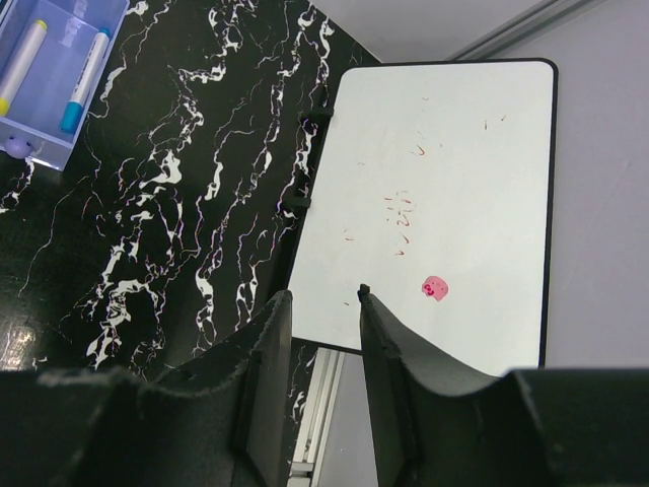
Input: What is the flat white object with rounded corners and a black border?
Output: It is a whiteboard.
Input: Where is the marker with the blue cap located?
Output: The marker with the blue cap is in the bluish-purple tray.
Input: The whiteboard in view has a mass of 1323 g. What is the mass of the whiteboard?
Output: The mass of the whiteboard is 1323 g.
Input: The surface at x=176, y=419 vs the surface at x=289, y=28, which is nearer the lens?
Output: surface at x=176, y=419
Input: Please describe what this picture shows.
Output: The picture shows a black gripper in front of a whiteboard with reddish marks and a small pink patch, beside a black surface with white marble veining on which a bluish-purple tray holds two markers.
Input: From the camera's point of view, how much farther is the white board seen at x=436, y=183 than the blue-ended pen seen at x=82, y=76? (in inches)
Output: 3.7
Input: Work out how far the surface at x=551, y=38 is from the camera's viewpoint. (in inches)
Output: 21.0
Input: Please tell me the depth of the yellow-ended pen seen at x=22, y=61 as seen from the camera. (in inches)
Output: 14.8
